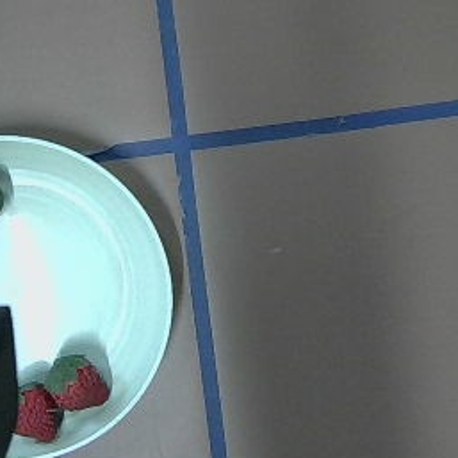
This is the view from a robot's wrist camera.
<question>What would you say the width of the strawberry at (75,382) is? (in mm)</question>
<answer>28</answer>
